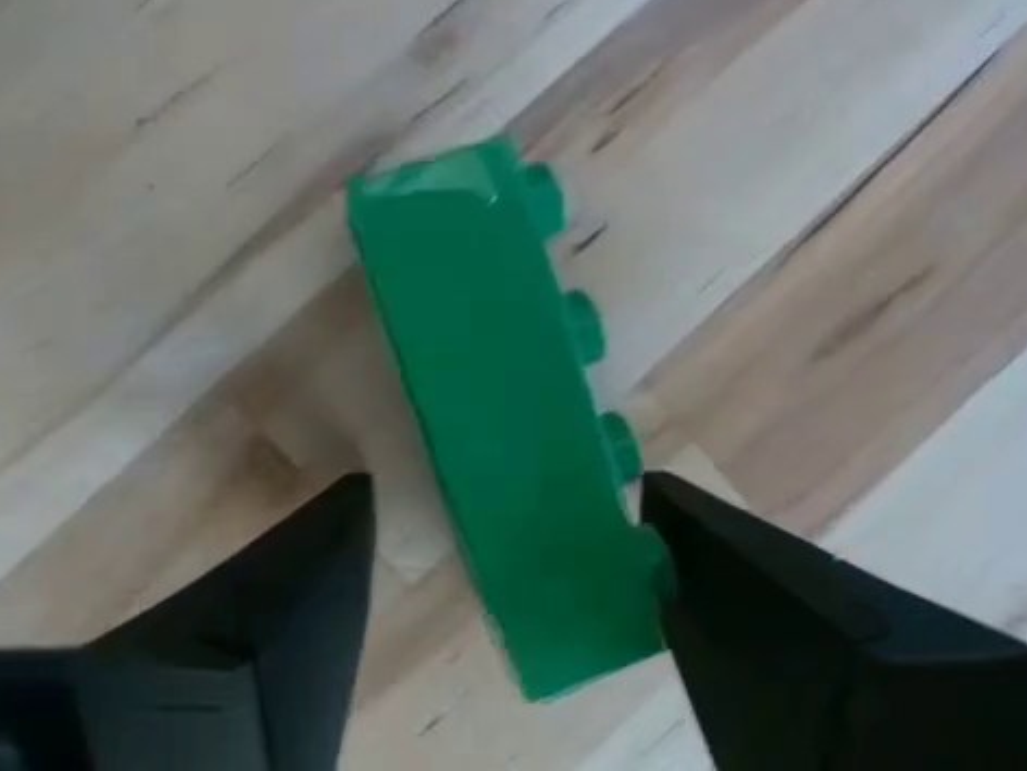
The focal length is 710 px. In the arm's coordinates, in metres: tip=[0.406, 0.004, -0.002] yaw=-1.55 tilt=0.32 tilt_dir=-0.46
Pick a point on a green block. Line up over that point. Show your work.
Green block: pixel (501, 419)
Where the gripper would land: (517, 500)
Error right in the image ≈ -0.009 m
Error up in the image ≈ 0.016 m
Image right, in the arm's axes = (cos(yaw), sin(yaw)) = (cos(-1.55), sin(-1.55)) = (0.021, -1.000)
Image up, in the arm's axes = (-sin(yaw), cos(yaw)) = (1.000, 0.021)
Move = error right × image right + error up × image up = -0.009 × (0.021, -1.000) + 0.016 × (1.000, 0.021) = (0.016, 0.009) m
New position = tip + move = (0.406, 0.004) + (0.016, 0.009) = (0.422, 0.013) m
Length of the move = √(0.016² + 0.009²) = 0.018 m
Already lined up (within 0.02 m)? 0.018 < 0.02, so yes
